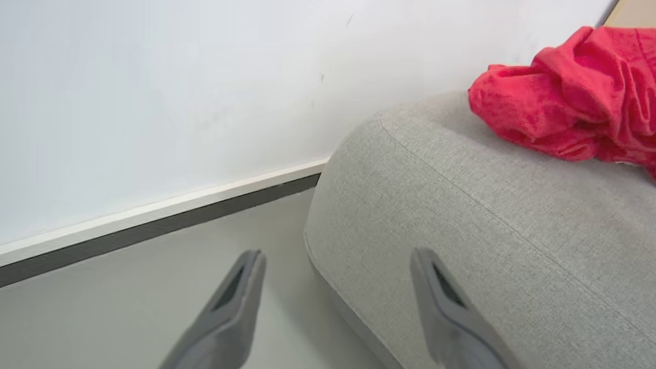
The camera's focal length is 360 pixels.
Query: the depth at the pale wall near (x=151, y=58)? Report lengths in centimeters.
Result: 46.3cm.
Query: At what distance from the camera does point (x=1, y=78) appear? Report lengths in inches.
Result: 14.8in.
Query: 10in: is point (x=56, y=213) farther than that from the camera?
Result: Yes.
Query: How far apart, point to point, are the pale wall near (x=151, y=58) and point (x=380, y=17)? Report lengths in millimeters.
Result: 395mm.
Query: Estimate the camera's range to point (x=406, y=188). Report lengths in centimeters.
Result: 38.6cm.
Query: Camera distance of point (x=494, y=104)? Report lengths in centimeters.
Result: 37.6cm.
